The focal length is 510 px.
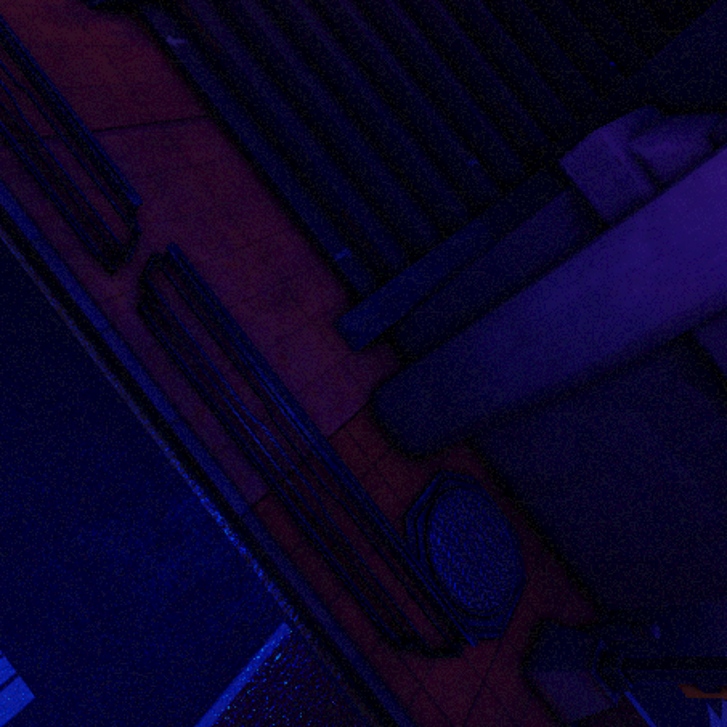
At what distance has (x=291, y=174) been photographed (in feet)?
27.0

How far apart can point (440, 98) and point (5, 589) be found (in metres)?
9.15

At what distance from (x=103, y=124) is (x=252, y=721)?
7.21 metres

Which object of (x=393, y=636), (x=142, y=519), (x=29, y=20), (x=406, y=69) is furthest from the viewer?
(x=406, y=69)

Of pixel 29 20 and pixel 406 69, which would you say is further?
pixel 406 69

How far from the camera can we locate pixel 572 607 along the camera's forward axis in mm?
7830

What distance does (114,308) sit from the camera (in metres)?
5.60

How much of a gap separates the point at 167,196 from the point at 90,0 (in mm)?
3526

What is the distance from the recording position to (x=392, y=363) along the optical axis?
787cm

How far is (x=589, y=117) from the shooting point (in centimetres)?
814

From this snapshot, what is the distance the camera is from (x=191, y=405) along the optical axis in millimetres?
5649

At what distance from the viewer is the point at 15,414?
15.6ft

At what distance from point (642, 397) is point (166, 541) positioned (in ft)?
18.5

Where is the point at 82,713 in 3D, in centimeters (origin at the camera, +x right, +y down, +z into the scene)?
(-232, 288, 412)

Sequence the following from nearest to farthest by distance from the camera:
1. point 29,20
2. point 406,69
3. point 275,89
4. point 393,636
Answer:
1. point 393,636
2. point 29,20
3. point 275,89
4. point 406,69

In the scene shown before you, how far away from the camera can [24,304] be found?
17.2ft

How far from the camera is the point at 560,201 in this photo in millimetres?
5873

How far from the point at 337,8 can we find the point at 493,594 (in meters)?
9.44

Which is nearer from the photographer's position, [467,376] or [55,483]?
[55,483]

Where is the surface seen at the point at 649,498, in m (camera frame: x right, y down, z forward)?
(3.71, 1.75, 6.88)

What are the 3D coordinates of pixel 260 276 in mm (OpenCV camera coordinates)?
(-1438, -1210, 7075)

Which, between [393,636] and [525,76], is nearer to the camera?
[393,636]

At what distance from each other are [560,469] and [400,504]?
7.97 ft
